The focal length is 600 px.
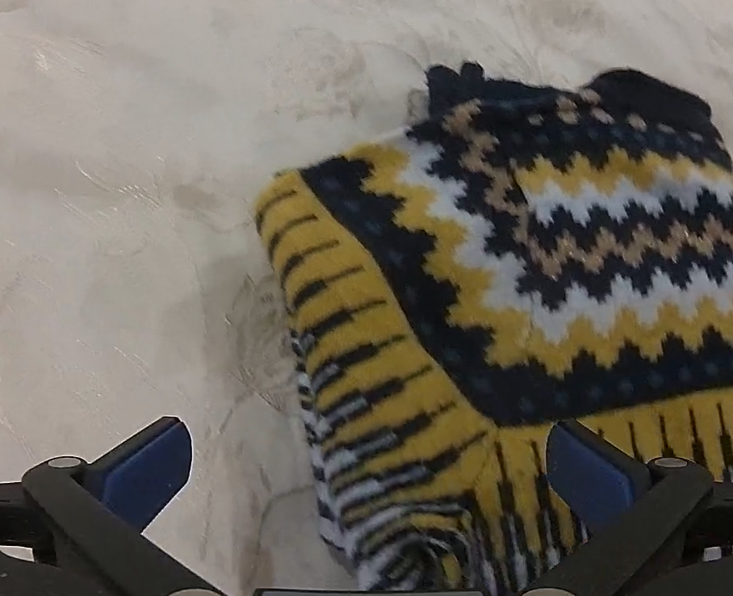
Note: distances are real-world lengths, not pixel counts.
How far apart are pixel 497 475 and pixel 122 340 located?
126 mm

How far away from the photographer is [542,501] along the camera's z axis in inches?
6.57

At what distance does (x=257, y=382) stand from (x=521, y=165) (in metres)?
0.120

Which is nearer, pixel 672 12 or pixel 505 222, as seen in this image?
pixel 505 222

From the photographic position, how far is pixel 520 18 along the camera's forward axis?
0.943 feet

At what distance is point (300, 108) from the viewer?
0.776 feet

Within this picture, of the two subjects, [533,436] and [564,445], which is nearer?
[564,445]

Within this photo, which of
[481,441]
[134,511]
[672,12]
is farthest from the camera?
[672,12]

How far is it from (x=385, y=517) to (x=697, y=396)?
0.113 metres

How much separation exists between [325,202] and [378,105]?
0.217 ft

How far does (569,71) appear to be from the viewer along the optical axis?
0.910 ft

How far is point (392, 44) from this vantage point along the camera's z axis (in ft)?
0.852

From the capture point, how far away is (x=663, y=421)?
0.180m

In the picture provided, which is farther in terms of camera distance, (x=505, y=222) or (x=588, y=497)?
(x=505, y=222)

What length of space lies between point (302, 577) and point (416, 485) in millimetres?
47

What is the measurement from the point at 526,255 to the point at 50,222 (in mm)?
169

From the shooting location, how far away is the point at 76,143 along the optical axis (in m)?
0.212

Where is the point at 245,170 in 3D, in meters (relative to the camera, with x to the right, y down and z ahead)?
(-0.046, -0.048, 0.223)

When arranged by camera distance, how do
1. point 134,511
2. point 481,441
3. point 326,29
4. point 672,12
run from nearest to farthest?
point 134,511 → point 481,441 → point 326,29 → point 672,12

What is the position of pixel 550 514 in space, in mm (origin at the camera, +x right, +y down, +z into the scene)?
(54, 64, 166)

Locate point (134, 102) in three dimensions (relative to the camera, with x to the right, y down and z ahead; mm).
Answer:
(-94, -79, 223)

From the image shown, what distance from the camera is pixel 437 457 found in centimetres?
17.0

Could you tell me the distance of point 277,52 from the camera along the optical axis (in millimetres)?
246
